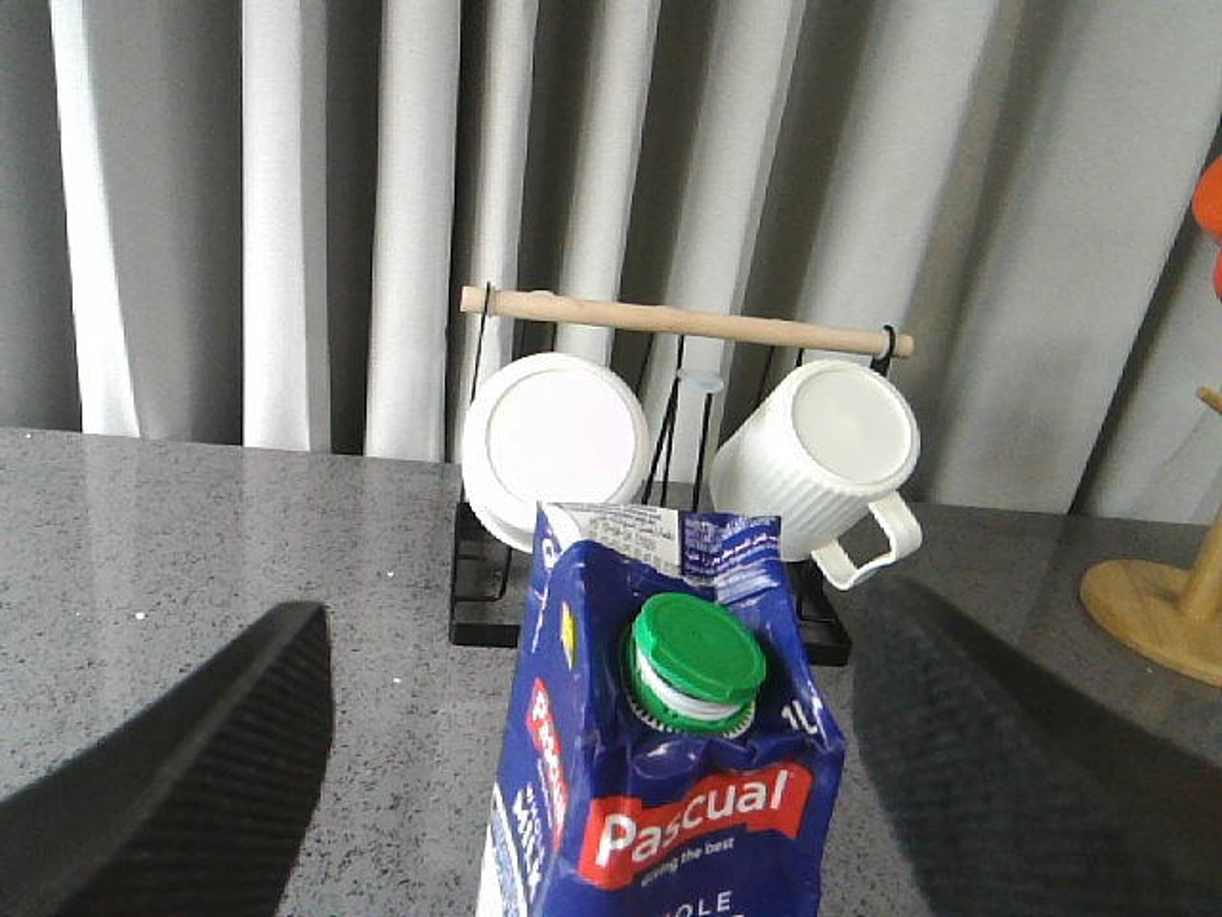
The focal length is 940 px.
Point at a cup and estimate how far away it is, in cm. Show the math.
Location: (825, 453)
Edges: (760, 405), (913, 548)
Apparent size = sqrt((913 - 760)**2 + (548 - 405)**2) = 209 px
True size ~ 10.0 cm
Distance = focal length * true size / apparent size = 940 * 10.0 / 209 = 45.0 cm
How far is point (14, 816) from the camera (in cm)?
7.0
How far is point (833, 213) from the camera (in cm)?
66.1
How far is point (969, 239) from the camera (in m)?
0.706
